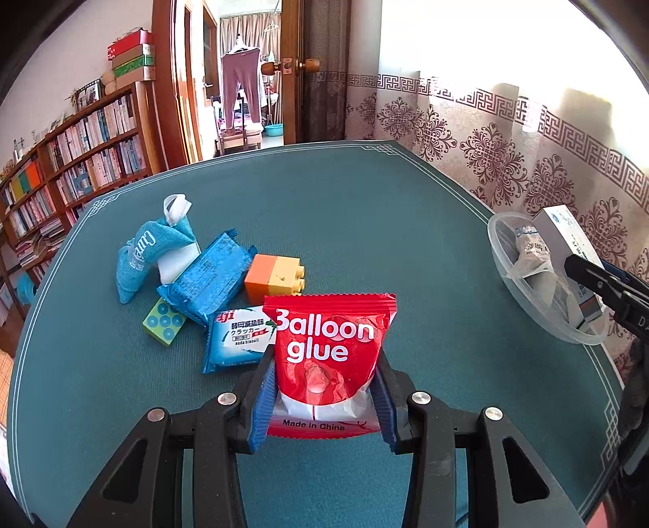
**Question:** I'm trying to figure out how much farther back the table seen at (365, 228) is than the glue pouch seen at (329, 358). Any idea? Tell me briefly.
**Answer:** by 18.5 centimetres

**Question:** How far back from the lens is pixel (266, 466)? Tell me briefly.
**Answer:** Roughly 12.4 centimetres from the viewpoint.

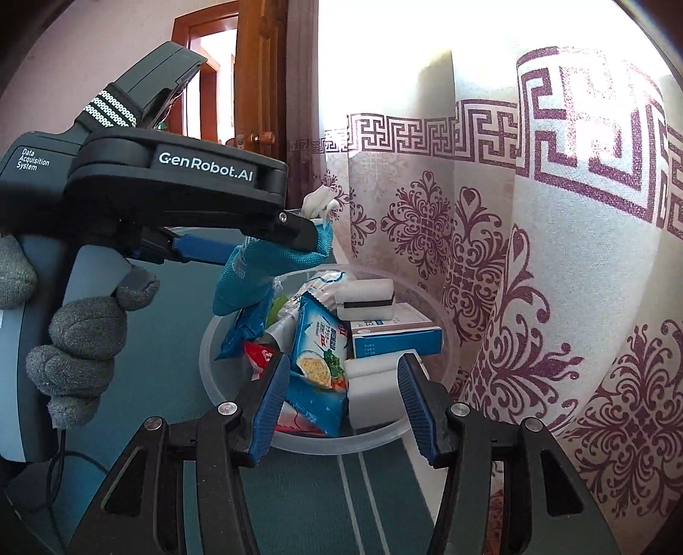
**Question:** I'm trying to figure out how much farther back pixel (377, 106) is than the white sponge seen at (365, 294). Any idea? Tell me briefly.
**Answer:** by 5.3 centimetres

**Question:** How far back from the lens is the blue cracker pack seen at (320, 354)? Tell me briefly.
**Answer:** Roughly 18.2 centimetres from the viewpoint.

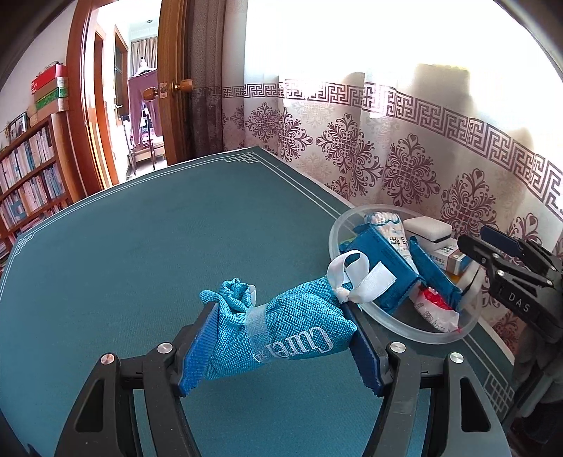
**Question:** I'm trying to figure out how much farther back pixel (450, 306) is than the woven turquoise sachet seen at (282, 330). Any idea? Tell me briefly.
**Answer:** by 6.8 centimetres

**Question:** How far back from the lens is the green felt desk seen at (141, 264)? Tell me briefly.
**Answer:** Roughly 24.0 centimetres from the viewpoint.

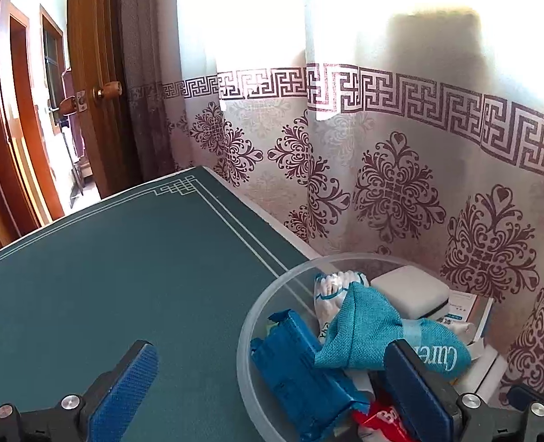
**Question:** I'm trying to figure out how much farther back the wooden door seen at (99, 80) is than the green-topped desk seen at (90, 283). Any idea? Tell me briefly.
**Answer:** by 33.4 centimetres

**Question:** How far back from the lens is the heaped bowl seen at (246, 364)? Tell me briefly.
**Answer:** Roughly 17.8 centimetres from the viewpoint.

